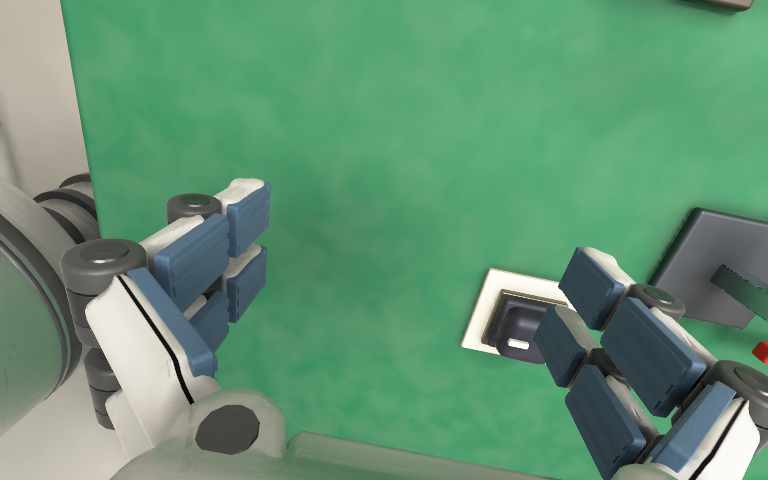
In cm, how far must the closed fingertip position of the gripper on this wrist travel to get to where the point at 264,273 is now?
6.2

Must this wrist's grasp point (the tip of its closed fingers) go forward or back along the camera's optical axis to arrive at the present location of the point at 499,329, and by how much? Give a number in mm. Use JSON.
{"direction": "forward", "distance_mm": 217}

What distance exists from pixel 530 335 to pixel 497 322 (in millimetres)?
35

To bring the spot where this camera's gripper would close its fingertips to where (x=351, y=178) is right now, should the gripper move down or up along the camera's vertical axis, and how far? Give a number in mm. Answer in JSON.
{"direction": "up", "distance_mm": 69}

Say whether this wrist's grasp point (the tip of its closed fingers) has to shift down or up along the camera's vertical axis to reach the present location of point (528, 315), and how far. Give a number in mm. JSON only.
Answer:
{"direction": "down", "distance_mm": 62}

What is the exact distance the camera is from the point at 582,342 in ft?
0.42

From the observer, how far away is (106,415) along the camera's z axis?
0.292 feet

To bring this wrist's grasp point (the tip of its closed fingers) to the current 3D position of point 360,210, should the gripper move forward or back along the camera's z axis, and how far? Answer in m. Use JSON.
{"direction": "forward", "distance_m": 0.202}

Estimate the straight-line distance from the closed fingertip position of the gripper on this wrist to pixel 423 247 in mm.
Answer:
216

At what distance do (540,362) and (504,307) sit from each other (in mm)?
65

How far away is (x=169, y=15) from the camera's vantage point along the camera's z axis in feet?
0.95

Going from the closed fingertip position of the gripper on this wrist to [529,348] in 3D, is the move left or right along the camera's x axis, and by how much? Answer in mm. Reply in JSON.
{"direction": "right", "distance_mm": 131}

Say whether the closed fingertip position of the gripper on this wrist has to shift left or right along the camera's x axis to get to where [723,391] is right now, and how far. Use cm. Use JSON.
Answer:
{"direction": "right", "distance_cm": 6.1}

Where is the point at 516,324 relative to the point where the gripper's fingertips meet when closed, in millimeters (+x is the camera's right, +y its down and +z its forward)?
(115, 70, 193)

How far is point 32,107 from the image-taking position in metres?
1.19

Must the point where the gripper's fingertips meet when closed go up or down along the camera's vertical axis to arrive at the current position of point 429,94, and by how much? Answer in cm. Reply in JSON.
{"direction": "up", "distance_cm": 13.4}

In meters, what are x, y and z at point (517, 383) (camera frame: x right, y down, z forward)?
(0.161, 0.173, 0.430)

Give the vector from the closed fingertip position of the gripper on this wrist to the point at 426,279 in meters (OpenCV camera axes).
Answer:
(0.033, 0.031, 0.230)

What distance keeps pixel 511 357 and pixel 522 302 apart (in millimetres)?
56

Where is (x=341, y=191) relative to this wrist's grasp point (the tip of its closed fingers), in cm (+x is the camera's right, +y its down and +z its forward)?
(-5.2, -5.8, 19.6)
